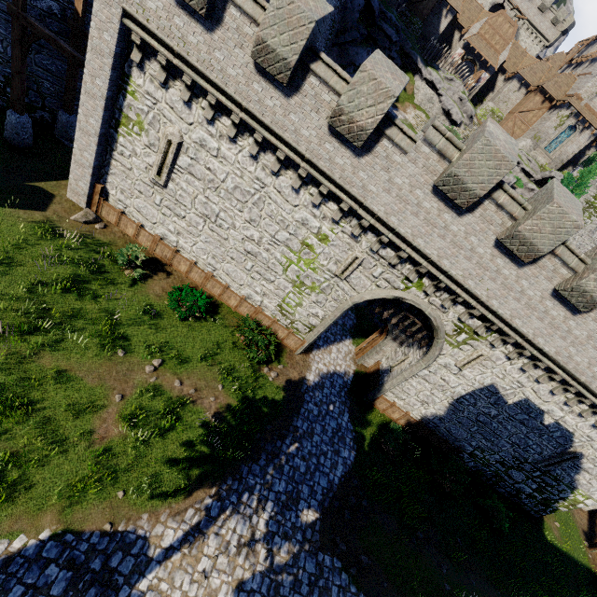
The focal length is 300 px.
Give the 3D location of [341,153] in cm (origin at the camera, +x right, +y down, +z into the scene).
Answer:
(149, -499, 1027)

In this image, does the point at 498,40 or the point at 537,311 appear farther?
the point at 498,40

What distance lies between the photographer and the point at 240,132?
1117cm

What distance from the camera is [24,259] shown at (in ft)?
36.3

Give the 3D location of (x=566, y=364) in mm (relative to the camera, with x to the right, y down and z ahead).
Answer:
(11216, 2750, 12484)

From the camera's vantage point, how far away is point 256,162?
38.1 ft

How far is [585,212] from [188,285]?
122ft

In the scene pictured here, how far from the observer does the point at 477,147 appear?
8.83m

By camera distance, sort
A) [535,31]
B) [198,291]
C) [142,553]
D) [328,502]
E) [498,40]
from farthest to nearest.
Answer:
[535,31] > [498,40] > [198,291] > [328,502] > [142,553]

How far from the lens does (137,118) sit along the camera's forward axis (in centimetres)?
1178

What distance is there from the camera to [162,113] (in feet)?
37.6

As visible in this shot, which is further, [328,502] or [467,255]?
[328,502]

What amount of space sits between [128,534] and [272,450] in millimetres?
5254

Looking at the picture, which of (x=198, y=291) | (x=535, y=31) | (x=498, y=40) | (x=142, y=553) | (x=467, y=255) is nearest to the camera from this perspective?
(x=142, y=553)

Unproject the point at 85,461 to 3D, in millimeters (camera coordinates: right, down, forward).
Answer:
(-6153, 4699, 8617)

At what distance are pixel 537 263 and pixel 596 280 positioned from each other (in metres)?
1.71

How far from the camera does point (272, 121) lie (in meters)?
10.3

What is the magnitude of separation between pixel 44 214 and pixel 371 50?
37.0m

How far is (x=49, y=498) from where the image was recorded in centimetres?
777

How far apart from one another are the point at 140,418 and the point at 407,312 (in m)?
11.8

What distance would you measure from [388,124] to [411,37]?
3907cm

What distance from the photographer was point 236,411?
12.2 meters

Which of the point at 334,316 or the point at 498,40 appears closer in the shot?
the point at 334,316
